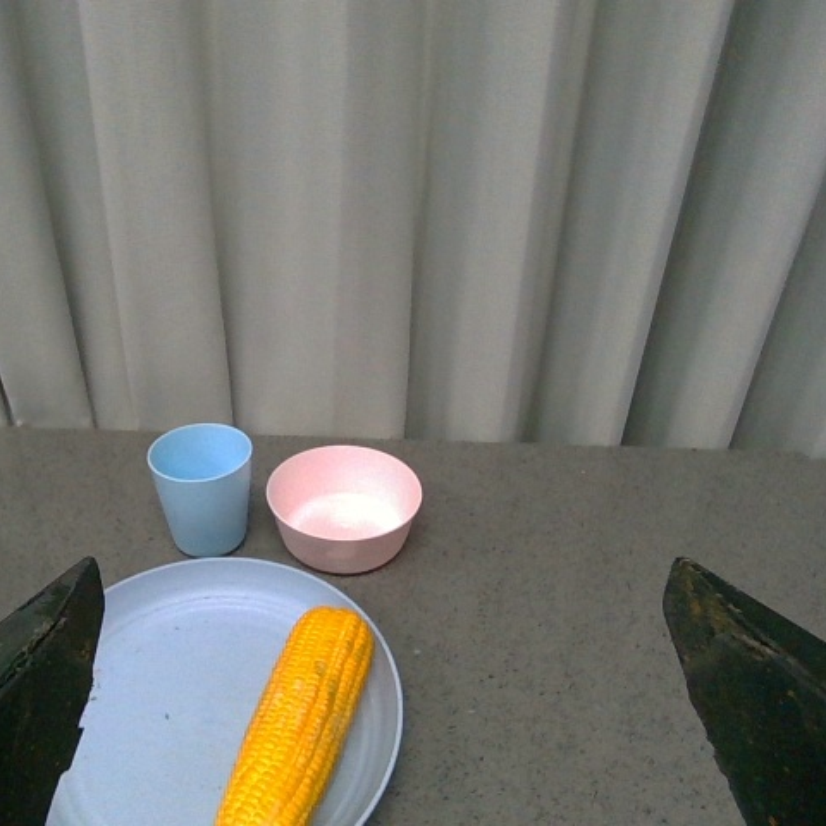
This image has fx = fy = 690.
Query: With 12 o'clock as straight ahead, which is closer to the direction of the blue cup for a viewer in front of the camera looking back at it: 9 o'clock or 3 o'clock?
Result: 3 o'clock.
Query: With a gradient filter shading the lower part of the frame, which of the blue cup or the corn receives heavier shading?
Result: The corn.
Query: Would the blue cup sit on the right once the photo is rotated through 180 degrees?
Result: Yes.
